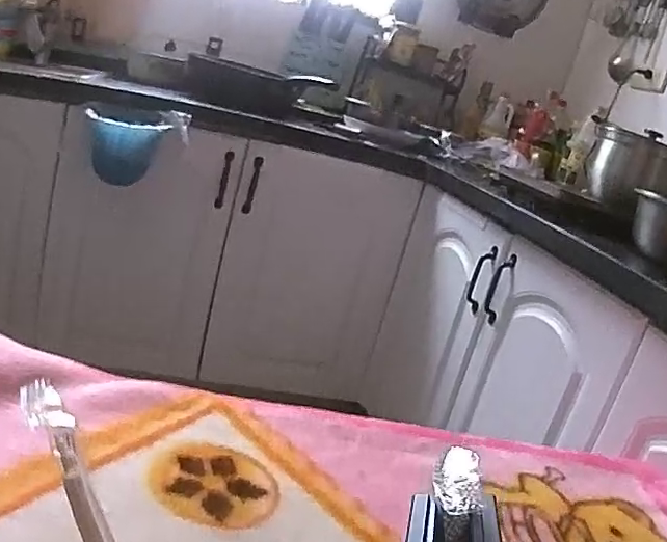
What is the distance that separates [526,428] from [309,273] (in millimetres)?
709

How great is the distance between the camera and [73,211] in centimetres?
132.5

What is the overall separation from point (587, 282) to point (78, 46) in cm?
151.0

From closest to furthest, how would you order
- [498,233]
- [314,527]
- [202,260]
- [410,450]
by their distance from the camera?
[314,527] → [410,450] → [498,233] → [202,260]

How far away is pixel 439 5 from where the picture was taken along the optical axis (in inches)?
73.20

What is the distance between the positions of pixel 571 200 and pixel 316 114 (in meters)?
0.749

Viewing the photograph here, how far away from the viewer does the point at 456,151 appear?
63.86 inches

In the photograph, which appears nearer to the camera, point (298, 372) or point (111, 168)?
point (111, 168)

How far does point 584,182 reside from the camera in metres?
1.355

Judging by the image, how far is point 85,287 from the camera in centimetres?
138.5

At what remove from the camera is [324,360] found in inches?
61.78

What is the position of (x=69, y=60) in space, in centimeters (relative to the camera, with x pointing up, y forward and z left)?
(59.2, 160.8, 74.4)

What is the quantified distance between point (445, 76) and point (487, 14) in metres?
0.260

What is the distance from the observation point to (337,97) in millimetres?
1634

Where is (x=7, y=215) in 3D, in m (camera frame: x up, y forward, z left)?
(0.144, 1.295, 0.727)

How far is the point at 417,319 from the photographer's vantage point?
137.0 centimetres

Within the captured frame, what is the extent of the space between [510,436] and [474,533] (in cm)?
90.3

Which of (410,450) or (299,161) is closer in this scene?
(410,450)

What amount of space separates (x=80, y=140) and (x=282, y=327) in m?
0.640

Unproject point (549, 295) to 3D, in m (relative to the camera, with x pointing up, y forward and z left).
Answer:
(-0.033, 0.922, -0.321)

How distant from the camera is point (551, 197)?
1057 mm

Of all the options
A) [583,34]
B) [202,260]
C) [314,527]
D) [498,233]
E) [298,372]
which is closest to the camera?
[314,527]

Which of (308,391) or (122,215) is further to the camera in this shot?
(308,391)
